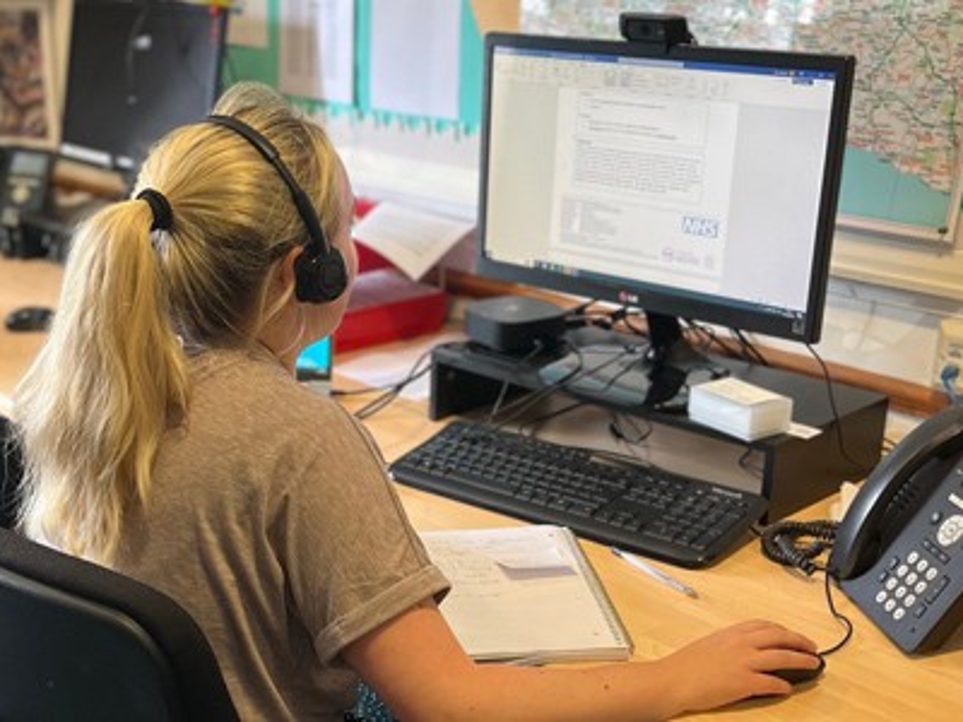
In reality, between the phone handset at <891, 484> and the black keyboard, the bigger object is the black keyboard.
Measured along its longest side, the black headset is about 0.20 m.
Comparing the paper notebook and the monitor stand at <631, 367>, the more distant object is the monitor stand.
